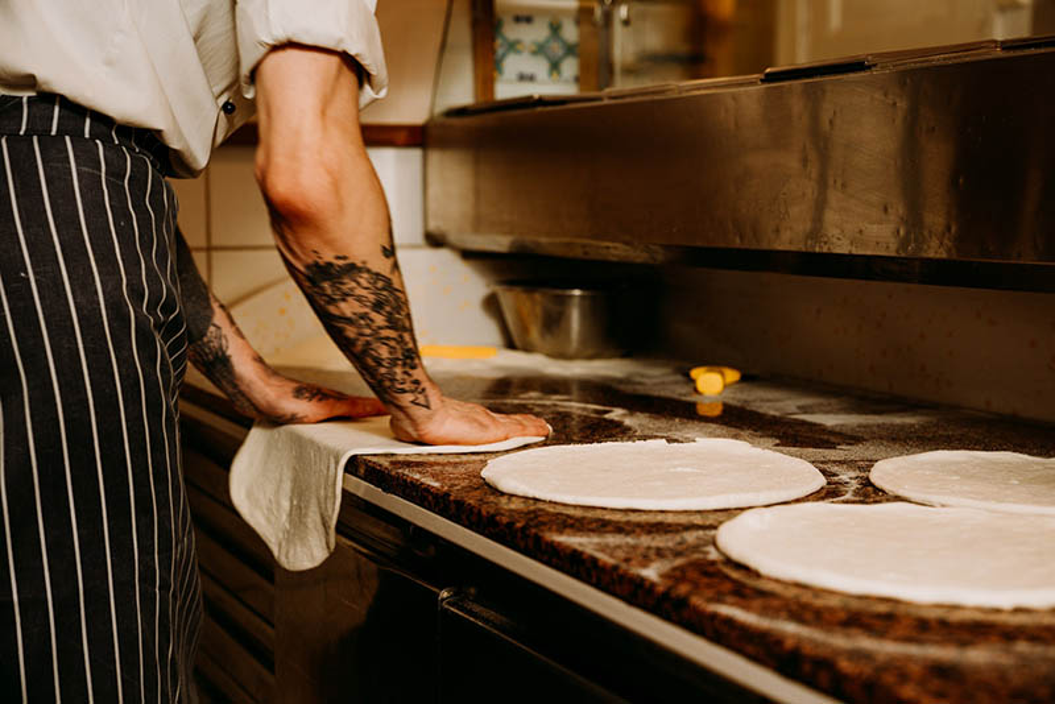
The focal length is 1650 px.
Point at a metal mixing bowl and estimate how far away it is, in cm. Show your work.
Position in the image: (569, 318)
Endpoints: (501, 310), (633, 326)
Size in pixels = √((633 - 501)² + (326 - 310)²) = 133 px
Real size ≈ 17.9 cm
Depth = focal length × real size / size in pixels = 1650 × 17.9 / 133 = 222.1 cm
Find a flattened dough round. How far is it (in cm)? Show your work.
Position in the image: (654, 475)
Endpoints: (483, 472), (823, 477)
Size in pixels = √((823 - 483)² + (477 - 472)²) = 340 px
Real size ≈ 30.1 cm
Depth = focal length × real size / size in pixels = 1650 × 30.1 / 340 = 146.1 cm
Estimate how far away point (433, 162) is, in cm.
240.1
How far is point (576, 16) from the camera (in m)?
2.398
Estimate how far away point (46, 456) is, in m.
1.406
